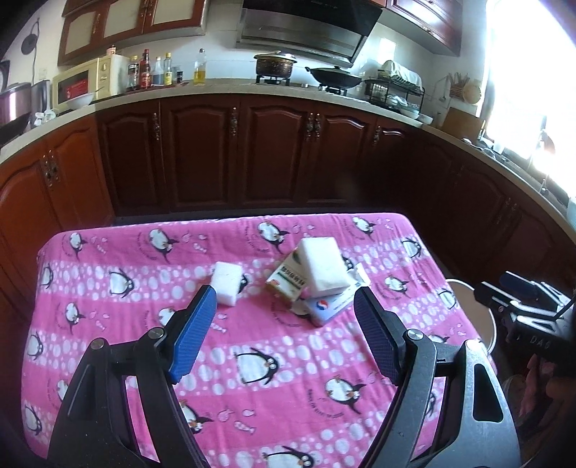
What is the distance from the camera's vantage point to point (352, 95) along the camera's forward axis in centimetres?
152.3

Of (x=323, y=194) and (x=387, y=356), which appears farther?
(x=323, y=194)

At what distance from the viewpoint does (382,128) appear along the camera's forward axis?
3.894 feet

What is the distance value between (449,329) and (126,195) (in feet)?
4.948

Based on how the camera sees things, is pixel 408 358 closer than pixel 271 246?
Yes

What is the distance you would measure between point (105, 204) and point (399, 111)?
2.130 metres

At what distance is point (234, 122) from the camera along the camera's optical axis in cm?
99.5

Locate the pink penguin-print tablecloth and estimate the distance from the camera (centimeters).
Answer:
(252, 359), 24.9 centimeters

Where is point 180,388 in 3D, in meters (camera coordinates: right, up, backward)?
(-0.126, -0.185, -0.199)

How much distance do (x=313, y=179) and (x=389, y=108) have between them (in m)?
0.925

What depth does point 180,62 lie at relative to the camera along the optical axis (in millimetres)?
983

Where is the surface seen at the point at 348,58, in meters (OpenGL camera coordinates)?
(0.492, 1.365, -1.259)

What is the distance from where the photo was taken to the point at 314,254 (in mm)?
327

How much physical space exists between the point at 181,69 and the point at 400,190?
178.7cm

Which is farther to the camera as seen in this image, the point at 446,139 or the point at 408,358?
the point at 446,139

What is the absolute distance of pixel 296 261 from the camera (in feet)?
1.136

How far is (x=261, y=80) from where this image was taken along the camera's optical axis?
111.8cm

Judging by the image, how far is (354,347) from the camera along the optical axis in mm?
275
